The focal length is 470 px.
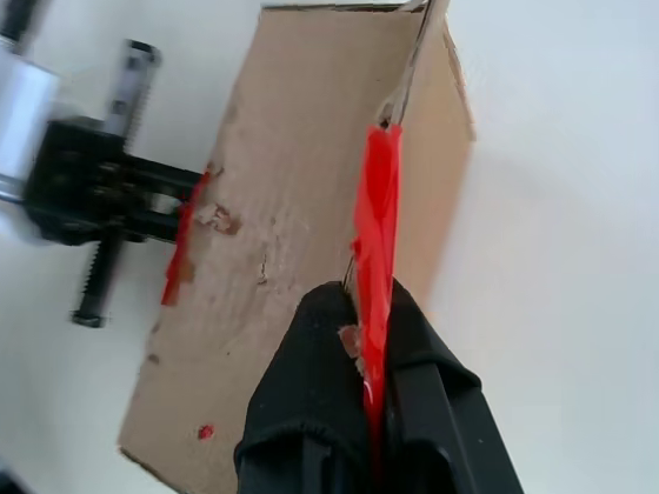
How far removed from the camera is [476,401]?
0.061 meters

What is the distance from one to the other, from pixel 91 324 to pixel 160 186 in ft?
0.226

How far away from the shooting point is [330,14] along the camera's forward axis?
5.26 inches

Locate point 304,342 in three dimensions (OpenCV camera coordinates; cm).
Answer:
(-0.4, 1.4, 6.6)

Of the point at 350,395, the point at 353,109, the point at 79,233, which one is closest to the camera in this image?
the point at 350,395

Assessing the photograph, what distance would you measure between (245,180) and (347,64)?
43 mm

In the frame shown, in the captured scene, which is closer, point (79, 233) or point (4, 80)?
point (4, 80)

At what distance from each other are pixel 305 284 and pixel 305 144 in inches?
1.53

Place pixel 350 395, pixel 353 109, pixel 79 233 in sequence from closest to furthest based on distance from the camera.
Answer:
pixel 350 395
pixel 353 109
pixel 79 233

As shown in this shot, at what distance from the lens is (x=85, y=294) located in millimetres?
199

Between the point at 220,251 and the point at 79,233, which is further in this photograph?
the point at 79,233

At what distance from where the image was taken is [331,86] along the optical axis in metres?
0.128

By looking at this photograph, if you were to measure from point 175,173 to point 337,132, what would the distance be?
3.76 inches

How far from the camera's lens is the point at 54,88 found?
13.2cm

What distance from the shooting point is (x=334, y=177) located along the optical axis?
0.122 metres

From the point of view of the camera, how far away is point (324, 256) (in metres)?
0.118

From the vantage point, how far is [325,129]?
12.6 centimetres

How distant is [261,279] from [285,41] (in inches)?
2.82

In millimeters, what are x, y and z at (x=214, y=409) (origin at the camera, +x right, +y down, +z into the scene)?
(-32, 45, 126)

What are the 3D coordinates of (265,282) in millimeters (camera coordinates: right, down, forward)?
(-17, 9, 123)

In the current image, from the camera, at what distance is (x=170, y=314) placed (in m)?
0.143

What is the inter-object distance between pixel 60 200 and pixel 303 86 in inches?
3.70
